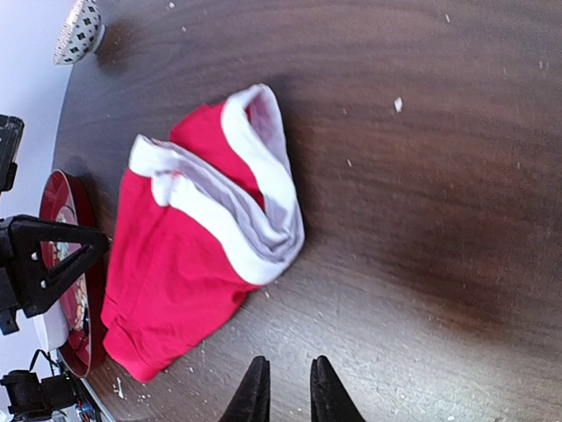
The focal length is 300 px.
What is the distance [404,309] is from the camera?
0.120 m

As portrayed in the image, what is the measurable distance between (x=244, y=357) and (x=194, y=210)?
9.6cm

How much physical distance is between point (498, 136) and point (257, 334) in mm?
160

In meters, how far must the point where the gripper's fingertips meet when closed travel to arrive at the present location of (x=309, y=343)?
0.057

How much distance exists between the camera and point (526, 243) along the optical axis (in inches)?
3.62

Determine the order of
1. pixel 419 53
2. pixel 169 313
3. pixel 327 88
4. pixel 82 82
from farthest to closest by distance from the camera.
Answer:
pixel 82 82, pixel 169 313, pixel 327 88, pixel 419 53

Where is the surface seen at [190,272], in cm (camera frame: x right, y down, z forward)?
(-5.4, 3.7, 16.4)

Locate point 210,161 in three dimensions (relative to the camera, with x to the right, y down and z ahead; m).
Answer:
(-0.040, -0.026, 0.156)

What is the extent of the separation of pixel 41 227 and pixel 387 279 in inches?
8.77

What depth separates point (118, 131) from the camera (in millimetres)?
270

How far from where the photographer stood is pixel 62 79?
43.1 centimetres

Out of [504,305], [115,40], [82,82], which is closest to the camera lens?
[504,305]

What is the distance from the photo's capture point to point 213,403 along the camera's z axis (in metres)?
0.186

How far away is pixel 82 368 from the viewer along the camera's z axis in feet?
1.069

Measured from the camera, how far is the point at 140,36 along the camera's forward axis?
264mm

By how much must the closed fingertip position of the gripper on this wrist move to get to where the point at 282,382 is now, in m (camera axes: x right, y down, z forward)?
(-0.003, 0.046, 0.062)

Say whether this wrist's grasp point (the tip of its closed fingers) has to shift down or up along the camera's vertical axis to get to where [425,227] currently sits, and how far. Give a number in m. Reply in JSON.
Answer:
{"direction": "up", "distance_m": 0.047}

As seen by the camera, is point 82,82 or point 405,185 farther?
point 82,82

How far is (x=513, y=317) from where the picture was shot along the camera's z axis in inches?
3.65

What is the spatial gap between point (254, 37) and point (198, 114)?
0.216 feet

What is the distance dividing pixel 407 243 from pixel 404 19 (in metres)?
0.108

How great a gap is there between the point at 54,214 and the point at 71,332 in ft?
0.662

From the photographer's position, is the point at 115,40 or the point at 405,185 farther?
the point at 115,40

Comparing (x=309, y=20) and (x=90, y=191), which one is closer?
(x=309, y=20)

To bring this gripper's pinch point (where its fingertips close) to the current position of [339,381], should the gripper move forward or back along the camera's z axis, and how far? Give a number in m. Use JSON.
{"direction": "back", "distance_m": 0.019}

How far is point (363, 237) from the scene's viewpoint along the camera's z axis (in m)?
0.132

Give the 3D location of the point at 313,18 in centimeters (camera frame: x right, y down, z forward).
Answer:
(1.7, -11.0, 14.7)
